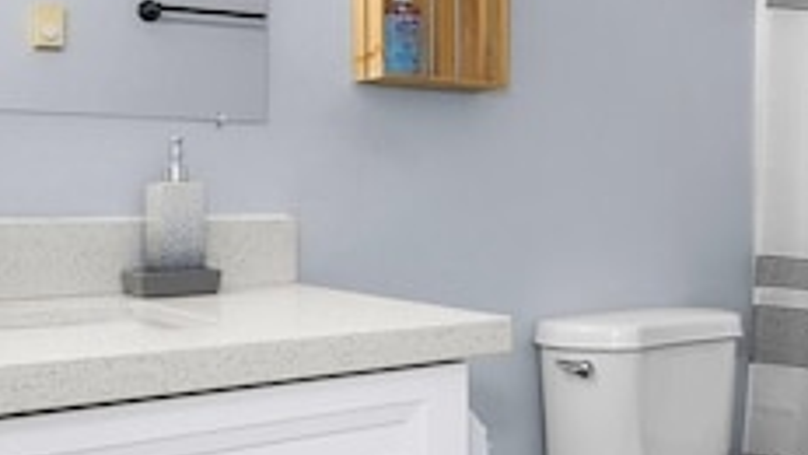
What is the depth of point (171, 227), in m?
1.450
